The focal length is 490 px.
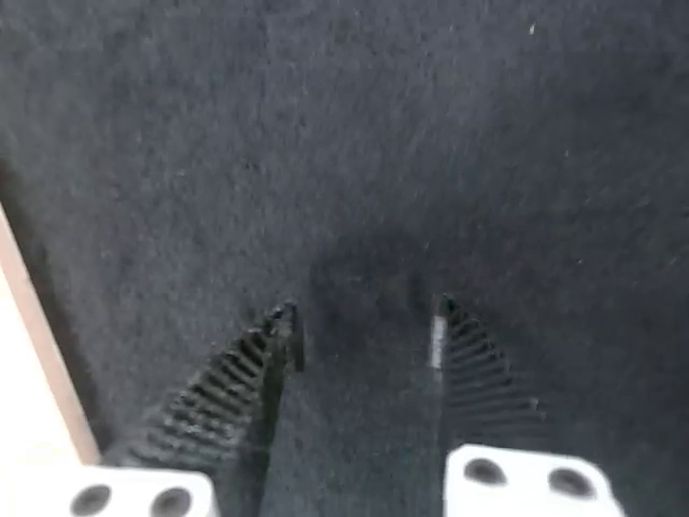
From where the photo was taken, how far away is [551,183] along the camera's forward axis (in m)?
0.123

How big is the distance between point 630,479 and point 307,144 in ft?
0.417

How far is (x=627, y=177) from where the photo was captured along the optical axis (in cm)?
12.3

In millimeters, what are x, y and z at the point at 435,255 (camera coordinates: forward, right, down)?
(127, 25, 1)

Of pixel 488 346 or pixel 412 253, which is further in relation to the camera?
pixel 412 253

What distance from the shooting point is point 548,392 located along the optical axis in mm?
132

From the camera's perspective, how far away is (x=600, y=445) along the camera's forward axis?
13.4 centimetres

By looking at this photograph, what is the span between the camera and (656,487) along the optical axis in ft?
0.444

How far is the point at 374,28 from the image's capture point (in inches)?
4.71

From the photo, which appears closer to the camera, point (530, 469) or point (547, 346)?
point (530, 469)

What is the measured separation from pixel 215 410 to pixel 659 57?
0.424 ft

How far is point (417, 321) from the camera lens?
5.13 inches

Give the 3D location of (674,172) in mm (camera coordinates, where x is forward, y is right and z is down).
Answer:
(122, 84, -19)

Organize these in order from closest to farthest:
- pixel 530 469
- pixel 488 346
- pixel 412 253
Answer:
pixel 530 469, pixel 488 346, pixel 412 253

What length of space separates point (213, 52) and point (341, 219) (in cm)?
5.2

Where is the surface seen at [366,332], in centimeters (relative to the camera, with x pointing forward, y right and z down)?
(13.1, 0.8, 2.2)

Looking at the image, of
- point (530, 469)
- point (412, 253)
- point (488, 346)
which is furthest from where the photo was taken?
point (412, 253)

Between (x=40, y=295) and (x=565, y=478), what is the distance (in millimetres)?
131

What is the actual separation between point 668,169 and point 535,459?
8.6 cm

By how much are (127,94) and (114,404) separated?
8.4 centimetres

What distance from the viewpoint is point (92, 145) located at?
12.7 centimetres

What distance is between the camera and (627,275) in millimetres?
126

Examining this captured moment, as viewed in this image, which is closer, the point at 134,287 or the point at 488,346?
the point at 488,346
